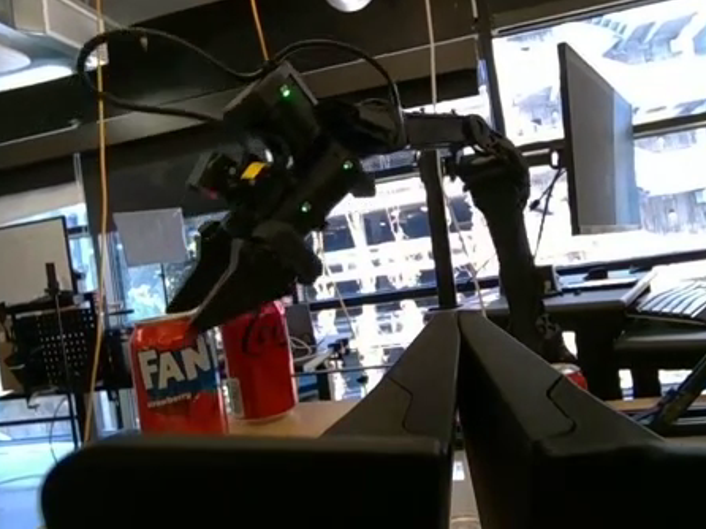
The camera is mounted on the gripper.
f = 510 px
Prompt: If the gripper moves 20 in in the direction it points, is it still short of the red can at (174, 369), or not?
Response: no

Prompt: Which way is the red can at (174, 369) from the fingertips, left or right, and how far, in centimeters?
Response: Approximately 17.8 cm left.

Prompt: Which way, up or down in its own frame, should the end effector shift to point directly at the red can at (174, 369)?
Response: Go down.

